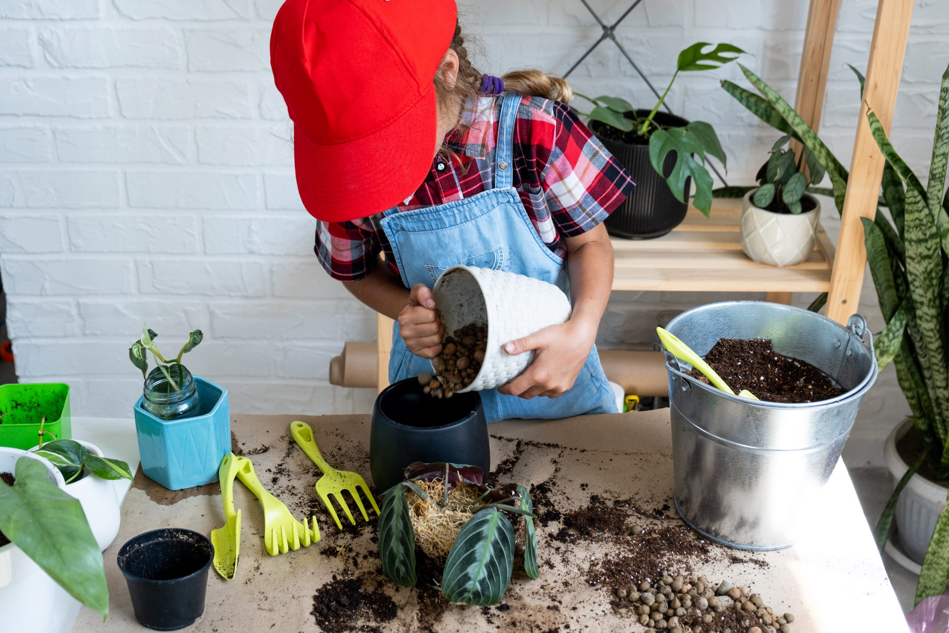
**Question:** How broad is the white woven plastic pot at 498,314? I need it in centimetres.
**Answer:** That'd be about 16.7 cm.

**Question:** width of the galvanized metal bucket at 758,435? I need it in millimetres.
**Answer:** I'd estimate 305 mm.

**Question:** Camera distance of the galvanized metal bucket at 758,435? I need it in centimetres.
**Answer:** 140.9 cm or so.

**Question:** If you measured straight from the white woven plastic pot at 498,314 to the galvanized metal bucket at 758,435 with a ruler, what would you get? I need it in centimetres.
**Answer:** 34.4 cm

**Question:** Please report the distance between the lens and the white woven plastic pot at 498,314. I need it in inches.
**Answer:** 56.2 in from the camera.

